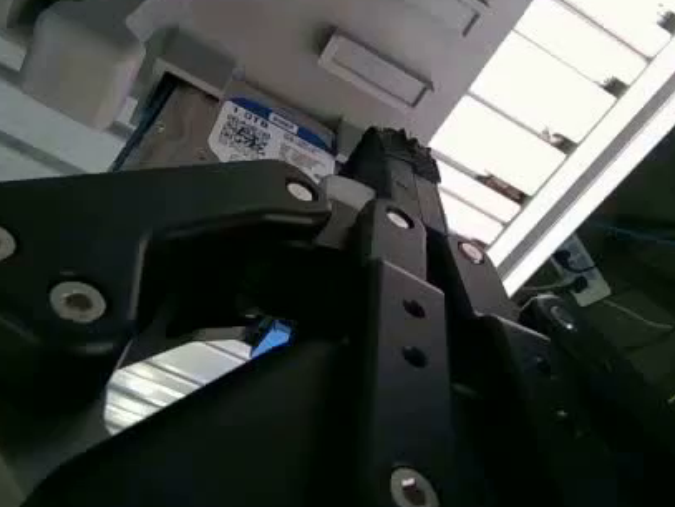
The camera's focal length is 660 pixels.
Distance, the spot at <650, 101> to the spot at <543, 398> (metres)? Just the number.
0.306

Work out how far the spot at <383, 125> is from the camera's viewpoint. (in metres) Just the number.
0.344

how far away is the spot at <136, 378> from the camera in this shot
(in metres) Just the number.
0.476

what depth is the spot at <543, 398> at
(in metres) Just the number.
0.088

